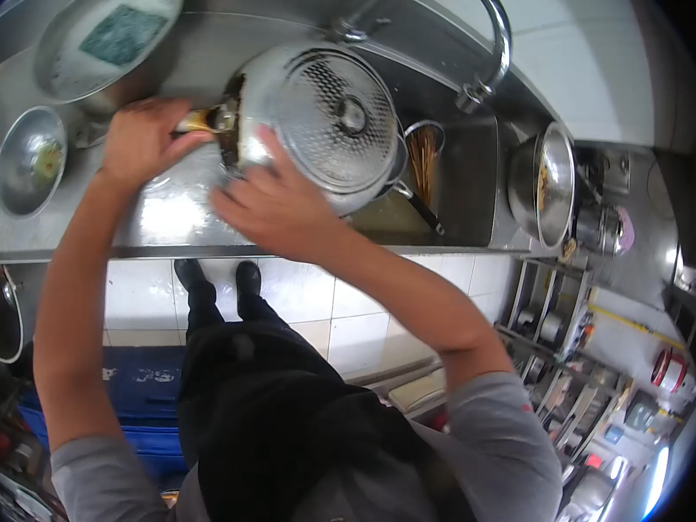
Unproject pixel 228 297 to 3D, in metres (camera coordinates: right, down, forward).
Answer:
(-0.558, 0.172, 1.161)

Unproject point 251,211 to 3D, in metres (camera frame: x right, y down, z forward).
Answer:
(-0.097, -0.050, 0.255)

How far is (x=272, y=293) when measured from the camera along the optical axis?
1289 millimetres

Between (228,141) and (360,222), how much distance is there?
485 millimetres

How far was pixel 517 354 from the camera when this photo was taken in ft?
7.086

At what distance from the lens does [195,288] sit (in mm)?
982

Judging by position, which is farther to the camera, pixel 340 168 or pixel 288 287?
pixel 288 287

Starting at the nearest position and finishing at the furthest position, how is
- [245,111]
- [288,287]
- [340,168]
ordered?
[245,111]
[340,168]
[288,287]

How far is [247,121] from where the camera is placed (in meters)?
0.244

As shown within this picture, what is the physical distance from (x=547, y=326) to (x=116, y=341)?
3.348 metres

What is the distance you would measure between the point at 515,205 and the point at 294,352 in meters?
0.676

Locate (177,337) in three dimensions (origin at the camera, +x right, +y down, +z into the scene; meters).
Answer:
(-0.848, 0.391, 1.112)

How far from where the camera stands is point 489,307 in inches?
93.46

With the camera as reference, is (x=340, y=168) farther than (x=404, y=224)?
No

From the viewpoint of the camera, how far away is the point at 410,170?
706 millimetres

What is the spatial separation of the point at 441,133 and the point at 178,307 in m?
1.289

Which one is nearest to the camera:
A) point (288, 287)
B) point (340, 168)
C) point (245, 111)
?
point (245, 111)

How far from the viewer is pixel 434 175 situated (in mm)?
745

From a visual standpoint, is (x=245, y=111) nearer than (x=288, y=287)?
Yes

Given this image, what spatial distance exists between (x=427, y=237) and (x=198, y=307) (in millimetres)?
863

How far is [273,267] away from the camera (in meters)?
1.287

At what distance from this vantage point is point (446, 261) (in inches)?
76.43

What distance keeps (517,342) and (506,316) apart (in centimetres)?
33.8
